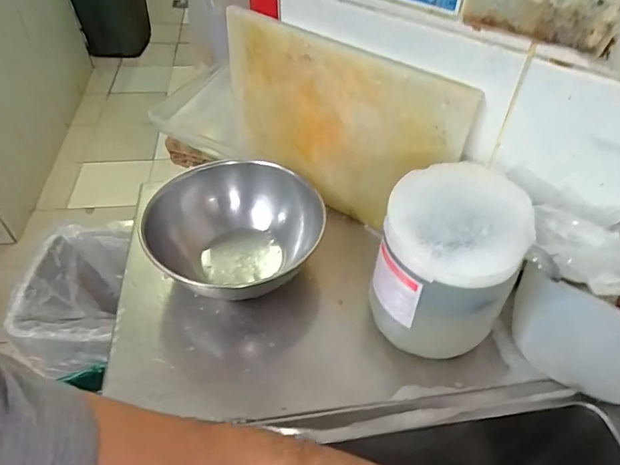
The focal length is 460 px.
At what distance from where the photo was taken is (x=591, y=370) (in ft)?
1.572

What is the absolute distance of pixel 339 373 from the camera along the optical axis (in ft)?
1.972

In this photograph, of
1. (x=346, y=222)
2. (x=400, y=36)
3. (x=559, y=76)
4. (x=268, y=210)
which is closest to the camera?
(x=559, y=76)

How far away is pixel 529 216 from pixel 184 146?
694mm

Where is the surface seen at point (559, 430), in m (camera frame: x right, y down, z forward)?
(0.292, 0.232, 0.524)

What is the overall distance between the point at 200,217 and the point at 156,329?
0.511 ft

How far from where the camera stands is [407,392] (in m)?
0.498

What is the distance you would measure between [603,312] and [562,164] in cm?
15.9

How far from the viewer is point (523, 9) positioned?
16.23 inches

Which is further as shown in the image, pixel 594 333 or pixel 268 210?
pixel 268 210

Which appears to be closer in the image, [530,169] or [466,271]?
[466,271]

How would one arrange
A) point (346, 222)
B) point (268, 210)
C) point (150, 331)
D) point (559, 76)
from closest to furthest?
point (559, 76) → point (150, 331) → point (268, 210) → point (346, 222)

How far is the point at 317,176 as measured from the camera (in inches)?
27.18

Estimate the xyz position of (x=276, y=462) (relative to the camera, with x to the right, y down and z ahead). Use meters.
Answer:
(-0.022, 0.148, 0.297)

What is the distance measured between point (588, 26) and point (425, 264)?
25.2 cm

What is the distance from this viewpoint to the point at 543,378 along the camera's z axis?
0.520 metres

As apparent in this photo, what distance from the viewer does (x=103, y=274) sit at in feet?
3.744

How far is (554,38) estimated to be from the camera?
413 mm

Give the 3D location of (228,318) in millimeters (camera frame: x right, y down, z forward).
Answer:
(-98, 104, 564)

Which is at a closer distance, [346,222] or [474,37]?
[474,37]

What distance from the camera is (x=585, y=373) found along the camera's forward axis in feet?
1.593

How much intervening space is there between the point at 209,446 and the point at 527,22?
0.439m

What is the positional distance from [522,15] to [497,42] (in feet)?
0.106
